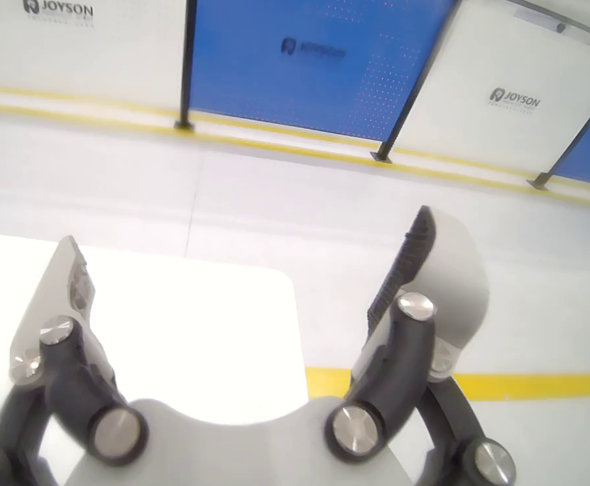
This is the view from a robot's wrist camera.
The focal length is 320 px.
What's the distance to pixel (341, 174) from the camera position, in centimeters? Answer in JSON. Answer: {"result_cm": 201.2}
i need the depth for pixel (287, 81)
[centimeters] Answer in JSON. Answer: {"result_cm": 191.3}
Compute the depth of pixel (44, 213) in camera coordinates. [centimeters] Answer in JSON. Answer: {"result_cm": 120.3}
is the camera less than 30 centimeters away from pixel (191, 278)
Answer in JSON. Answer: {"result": false}
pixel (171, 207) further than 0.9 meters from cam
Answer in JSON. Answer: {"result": true}
